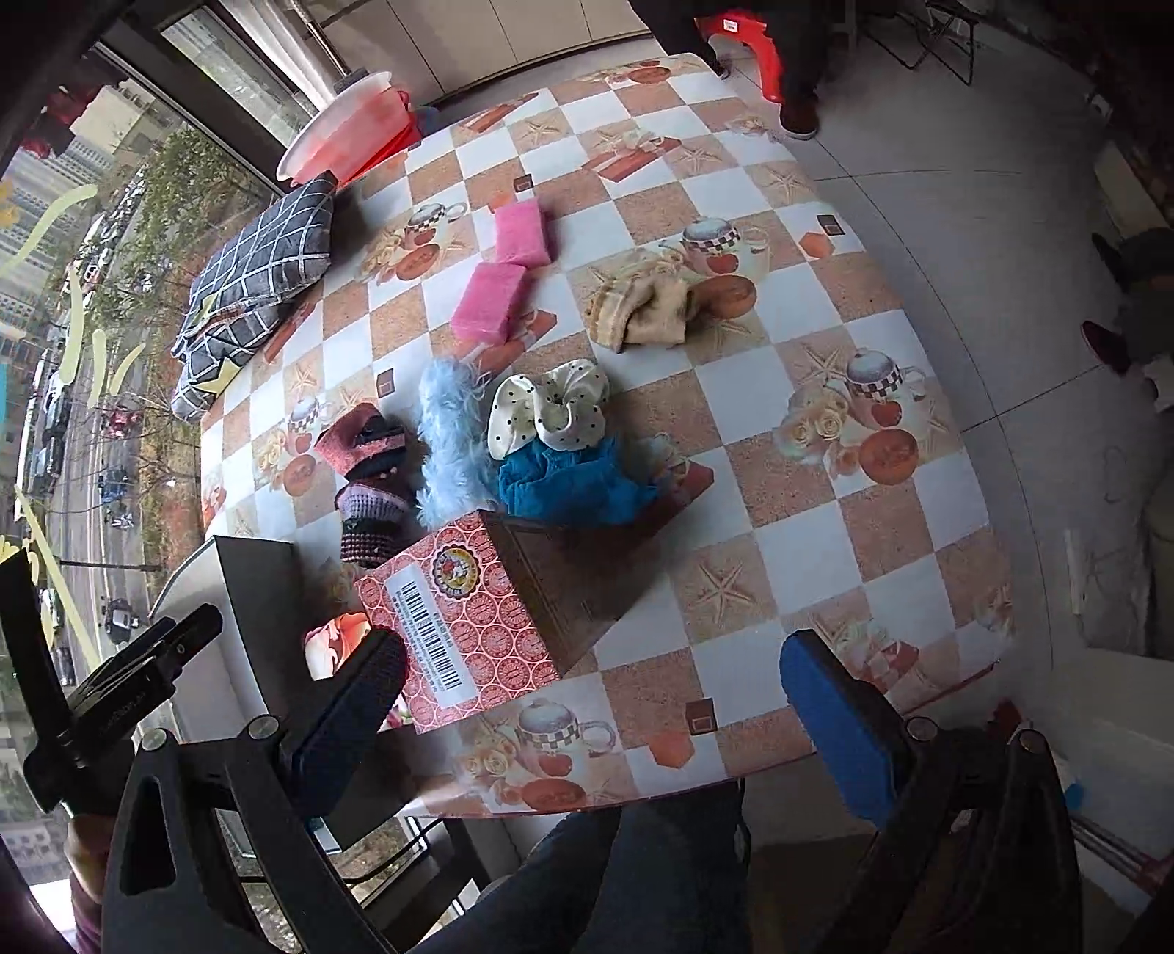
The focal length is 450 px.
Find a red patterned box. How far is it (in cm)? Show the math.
Position in the image: (495, 604)
Edges: (477, 512), (550, 682)
Apparent size = sqrt((550 - 477)**2 + (682 - 512)**2) = 185 px
Actual size ~ 7.4 cm
Distance from the camera = focal length * actual size / apparent size = 450 * 7.4 / 185 = 18.0 cm
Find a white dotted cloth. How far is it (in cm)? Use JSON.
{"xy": [527, 419], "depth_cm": 27.9}
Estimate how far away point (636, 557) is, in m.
0.313
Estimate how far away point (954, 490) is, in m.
0.263
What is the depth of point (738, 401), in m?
0.310
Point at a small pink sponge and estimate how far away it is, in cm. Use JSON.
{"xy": [491, 293], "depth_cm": 33.9}
